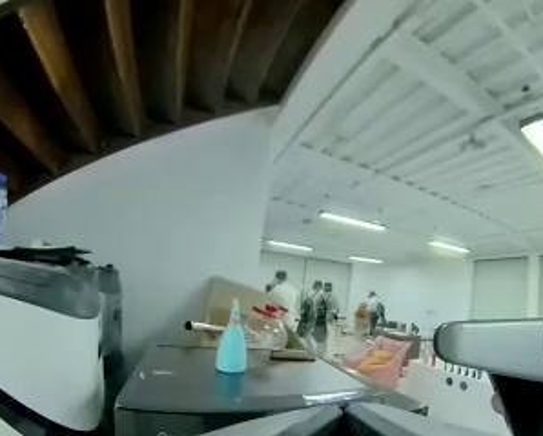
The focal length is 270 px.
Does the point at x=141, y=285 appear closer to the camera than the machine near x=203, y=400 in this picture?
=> No.
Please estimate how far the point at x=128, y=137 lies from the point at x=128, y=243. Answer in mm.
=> roughly 711mm
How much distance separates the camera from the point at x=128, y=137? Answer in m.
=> Maybe 1.882m.
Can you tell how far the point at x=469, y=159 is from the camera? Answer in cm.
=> I'd estimate 240.6cm.
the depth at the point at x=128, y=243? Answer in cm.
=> Roughly 181.7cm.
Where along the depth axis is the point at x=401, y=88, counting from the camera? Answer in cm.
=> Close to 188.9cm.
